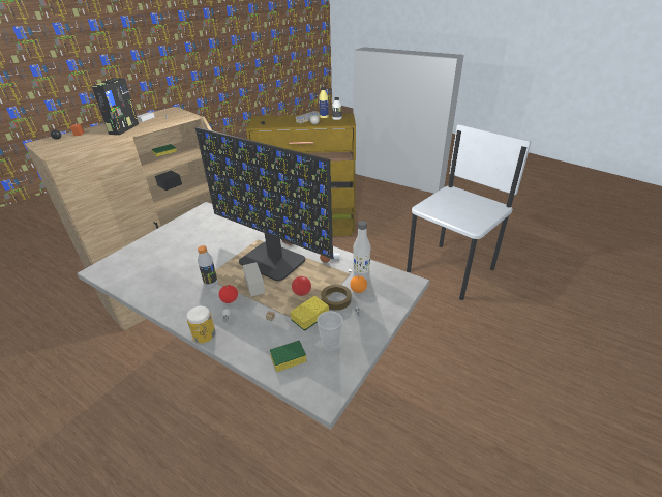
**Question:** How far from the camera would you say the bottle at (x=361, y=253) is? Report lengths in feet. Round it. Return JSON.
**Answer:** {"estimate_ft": 4}

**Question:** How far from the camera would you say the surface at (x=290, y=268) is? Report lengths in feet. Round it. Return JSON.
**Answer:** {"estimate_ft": 5}

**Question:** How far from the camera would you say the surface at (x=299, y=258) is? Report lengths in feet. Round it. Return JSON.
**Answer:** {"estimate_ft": 5}

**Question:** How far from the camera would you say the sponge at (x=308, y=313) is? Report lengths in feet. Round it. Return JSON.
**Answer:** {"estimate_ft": 4}

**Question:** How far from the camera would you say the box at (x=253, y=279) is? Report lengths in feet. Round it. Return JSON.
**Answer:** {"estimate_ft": 5}

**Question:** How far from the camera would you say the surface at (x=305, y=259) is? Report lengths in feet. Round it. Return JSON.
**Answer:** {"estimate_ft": 5}

